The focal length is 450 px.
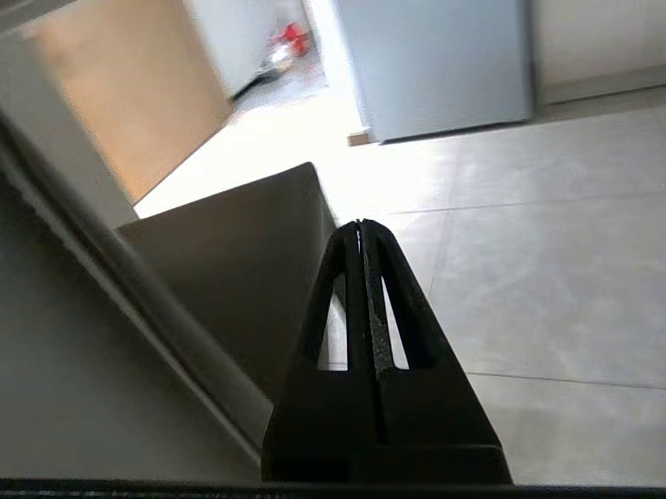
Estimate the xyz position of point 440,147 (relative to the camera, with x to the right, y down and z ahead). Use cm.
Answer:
(38.4, -36.3, 161.4)

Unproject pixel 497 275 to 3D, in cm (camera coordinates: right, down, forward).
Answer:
(37.6, 6.1, 103.1)

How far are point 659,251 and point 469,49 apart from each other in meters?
0.876

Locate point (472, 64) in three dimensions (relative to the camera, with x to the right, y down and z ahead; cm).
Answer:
(46.3, -61.7, 149.7)

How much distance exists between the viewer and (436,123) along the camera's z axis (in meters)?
1.663

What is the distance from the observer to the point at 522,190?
4.141ft

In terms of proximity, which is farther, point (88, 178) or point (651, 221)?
point (651, 221)

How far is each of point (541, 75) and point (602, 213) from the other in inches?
26.26

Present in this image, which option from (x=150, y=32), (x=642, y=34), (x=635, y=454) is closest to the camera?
(x=635, y=454)

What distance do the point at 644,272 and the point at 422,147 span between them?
902 mm

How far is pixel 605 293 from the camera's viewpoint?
0.903 metres

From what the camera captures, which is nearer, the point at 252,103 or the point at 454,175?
the point at 454,175

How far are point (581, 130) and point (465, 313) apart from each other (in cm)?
85.3

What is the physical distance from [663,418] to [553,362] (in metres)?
0.174

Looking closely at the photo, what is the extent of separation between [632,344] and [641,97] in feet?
3.492

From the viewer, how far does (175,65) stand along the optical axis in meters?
2.346

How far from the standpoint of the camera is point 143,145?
217.8cm

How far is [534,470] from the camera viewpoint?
2.229 feet

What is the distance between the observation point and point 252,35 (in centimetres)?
311.6

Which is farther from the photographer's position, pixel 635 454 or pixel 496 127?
pixel 496 127

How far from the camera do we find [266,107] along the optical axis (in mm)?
2668

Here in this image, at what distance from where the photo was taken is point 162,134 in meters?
2.278

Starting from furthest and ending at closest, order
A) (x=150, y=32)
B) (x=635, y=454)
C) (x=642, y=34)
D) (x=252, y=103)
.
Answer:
1. (x=252, y=103)
2. (x=150, y=32)
3. (x=642, y=34)
4. (x=635, y=454)
